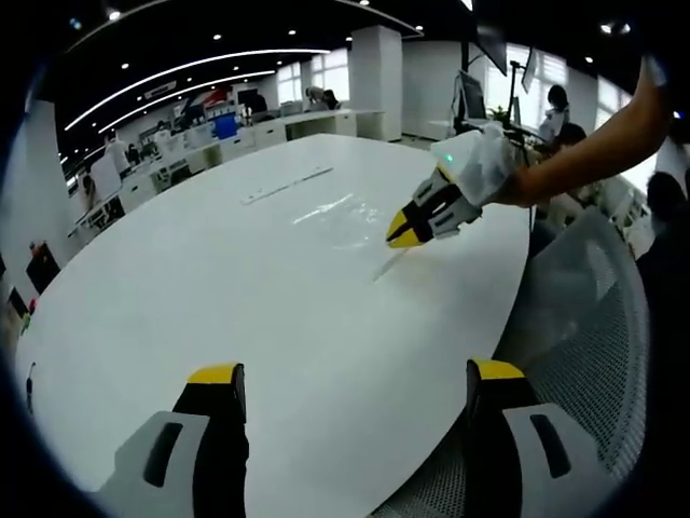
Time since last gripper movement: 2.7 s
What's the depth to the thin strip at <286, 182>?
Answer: about 0.602 metres
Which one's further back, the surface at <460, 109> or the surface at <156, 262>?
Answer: the surface at <460, 109>
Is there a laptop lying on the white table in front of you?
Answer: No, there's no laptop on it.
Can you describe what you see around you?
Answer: I'm looking over a large white table in an office with a dark ceiling and bright strip lights. A few thin strips and something clear and shiny, like plastic, lie on the table, and an arm reaches in from the right with a yellow-tipped gripper. Desks and people are in the background.
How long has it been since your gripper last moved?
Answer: 2.7 s
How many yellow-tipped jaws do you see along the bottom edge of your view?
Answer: Two
